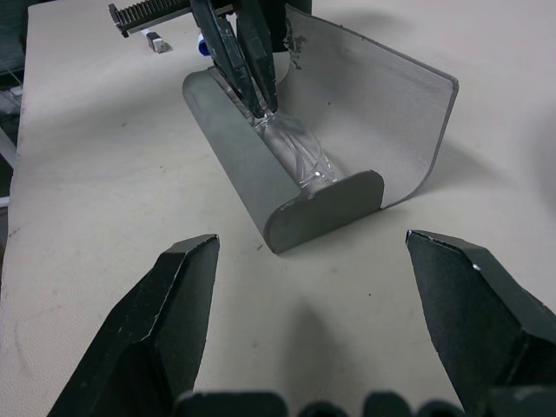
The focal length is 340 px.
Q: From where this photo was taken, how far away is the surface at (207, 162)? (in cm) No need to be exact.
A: roughly 19 cm
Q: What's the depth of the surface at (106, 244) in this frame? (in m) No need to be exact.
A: roughly 0.16 m
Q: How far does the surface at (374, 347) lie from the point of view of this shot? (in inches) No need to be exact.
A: roughly 4 in
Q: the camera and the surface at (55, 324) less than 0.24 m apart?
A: yes
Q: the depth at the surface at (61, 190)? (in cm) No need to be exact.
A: roughly 19 cm
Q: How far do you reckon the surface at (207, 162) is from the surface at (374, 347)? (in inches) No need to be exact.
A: roughly 5 in
